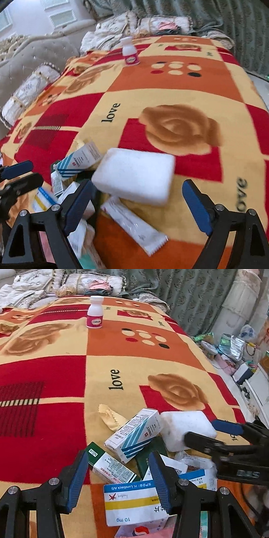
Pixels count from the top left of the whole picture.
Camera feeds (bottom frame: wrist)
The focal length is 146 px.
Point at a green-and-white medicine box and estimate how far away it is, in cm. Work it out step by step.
Position in the image: (113, 466)
Opposite edges: (102, 477), (116, 459)
Apparent span = sqrt((116 - 102)^2 + (477 - 459)^2) = 23 px
Actual span ≈ 2.5 cm
Depth = focal length * actual span / apparent span = 146 * 2.5 / 23 = 15.9 cm
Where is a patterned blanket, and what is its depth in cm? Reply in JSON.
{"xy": [26, 418], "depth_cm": 19.0}
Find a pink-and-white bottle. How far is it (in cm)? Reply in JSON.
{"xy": [95, 312], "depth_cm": 33.9}
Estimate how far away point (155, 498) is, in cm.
12.1
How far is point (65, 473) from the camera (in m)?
0.09
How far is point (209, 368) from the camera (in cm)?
37.4
